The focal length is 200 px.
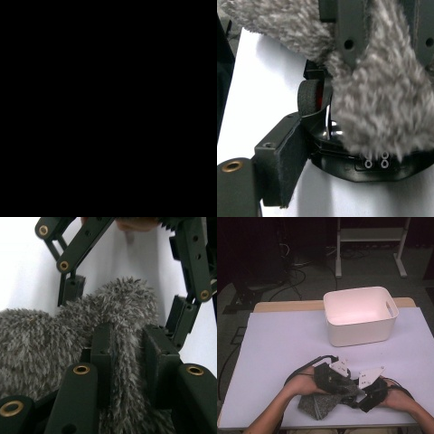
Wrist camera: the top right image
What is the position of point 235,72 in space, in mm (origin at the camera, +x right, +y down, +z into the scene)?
(-65, -26, 154)

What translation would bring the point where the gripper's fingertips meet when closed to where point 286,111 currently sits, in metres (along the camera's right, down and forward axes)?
(-0.050, -0.004, 0.021)

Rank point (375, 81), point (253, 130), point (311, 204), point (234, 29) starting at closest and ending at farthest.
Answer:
1. point (375, 81)
2. point (311, 204)
3. point (253, 130)
4. point (234, 29)

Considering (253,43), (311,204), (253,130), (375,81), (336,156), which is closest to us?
(375,81)

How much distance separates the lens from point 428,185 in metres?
0.096

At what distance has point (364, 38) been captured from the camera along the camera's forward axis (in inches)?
2.30

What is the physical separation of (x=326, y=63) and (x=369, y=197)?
2.74 inches

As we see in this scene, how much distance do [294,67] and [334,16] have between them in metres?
0.093

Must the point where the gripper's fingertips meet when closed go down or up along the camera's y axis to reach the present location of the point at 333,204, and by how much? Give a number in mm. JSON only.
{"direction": "down", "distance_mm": 42}

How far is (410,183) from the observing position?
0.322 ft

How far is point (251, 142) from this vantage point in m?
0.123

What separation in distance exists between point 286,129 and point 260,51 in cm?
10.8

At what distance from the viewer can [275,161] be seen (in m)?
0.061

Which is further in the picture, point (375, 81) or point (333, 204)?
point (333, 204)

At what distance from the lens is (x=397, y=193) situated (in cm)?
9.7

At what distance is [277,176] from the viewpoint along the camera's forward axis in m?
0.062

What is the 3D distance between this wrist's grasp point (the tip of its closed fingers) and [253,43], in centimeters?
11.8

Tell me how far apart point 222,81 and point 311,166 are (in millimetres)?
191

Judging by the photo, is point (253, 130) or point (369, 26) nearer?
point (369, 26)

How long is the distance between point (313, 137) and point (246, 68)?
0.102 metres

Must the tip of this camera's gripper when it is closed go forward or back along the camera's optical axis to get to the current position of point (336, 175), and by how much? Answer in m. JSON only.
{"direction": "back", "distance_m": 0.029}

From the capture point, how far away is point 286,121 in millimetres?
81

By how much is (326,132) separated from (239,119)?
8.0cm

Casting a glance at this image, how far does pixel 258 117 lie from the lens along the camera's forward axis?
0.432 ft

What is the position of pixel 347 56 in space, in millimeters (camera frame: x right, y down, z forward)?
(7, -16, 59)

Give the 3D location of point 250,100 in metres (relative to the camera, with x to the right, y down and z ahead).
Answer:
(-0.049, -0.005, 0.139)
